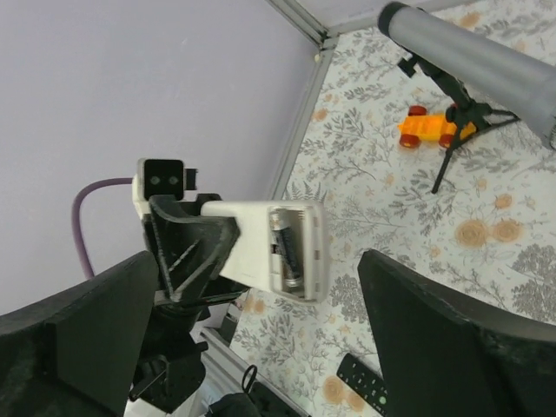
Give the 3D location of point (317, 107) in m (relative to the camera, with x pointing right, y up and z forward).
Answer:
(0.082, 0.212, 0.795)

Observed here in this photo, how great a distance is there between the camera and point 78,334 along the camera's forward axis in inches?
3.32

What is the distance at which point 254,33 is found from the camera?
2.594 ft

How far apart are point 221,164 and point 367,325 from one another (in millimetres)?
435

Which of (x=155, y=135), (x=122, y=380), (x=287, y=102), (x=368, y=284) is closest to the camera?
(x=122, y=380)

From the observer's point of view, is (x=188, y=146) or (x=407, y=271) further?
(x=188, y=146)

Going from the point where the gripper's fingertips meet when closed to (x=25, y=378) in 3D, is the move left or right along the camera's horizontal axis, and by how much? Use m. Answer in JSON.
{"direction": "left", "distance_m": 0.038}

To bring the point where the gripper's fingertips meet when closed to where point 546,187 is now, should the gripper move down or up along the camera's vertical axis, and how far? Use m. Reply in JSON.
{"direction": "up", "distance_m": 0.045}

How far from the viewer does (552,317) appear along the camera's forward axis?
41.9cm

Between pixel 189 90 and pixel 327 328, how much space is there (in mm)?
505

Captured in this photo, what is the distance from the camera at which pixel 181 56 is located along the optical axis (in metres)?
0.700

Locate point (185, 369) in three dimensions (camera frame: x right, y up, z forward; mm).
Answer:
(-94, -163, 372)

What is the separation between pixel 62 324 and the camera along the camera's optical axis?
0.078 metres

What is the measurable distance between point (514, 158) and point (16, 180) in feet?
2.356

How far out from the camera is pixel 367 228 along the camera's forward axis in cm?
62.0

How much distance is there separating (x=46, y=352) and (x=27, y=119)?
0.619 metres

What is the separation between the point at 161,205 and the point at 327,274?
0.574ft

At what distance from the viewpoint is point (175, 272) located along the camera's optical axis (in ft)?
0.914

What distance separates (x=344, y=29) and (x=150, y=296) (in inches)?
32.29

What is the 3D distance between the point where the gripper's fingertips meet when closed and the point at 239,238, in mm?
91

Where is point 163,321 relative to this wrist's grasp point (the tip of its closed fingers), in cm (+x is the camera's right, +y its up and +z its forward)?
(-10.1, -8.9, 20.4)

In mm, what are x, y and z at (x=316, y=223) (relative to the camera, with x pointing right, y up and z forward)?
(19, -8, 187)

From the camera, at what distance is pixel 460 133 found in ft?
1.663

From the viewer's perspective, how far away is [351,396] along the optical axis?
1.801ft

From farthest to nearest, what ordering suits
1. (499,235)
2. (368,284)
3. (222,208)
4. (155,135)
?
(155,135) > (499,235) > (222,208) > (368,284)

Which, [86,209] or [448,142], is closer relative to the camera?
[448,142]
